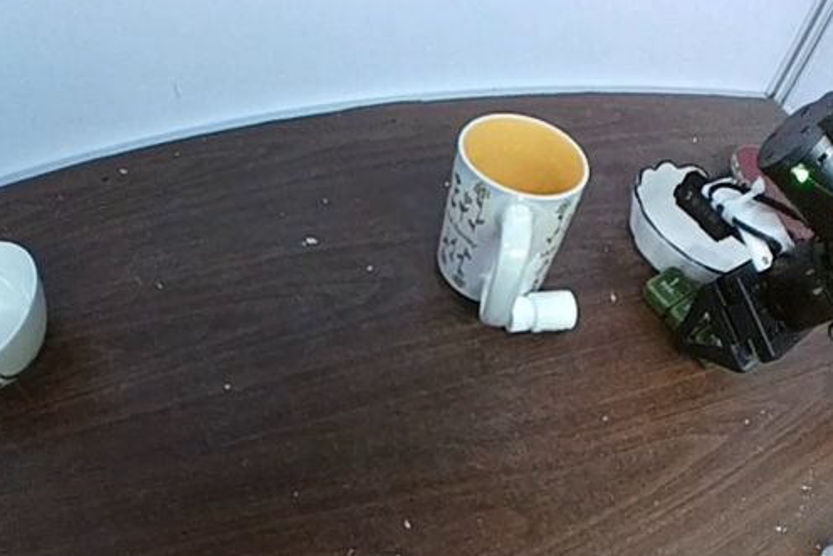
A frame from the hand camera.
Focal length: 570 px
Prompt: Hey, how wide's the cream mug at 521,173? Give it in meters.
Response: 0.080 meters

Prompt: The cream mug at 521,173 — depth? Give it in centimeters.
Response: 40.2 centimeters

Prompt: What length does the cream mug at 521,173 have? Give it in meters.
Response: 0.139 meters

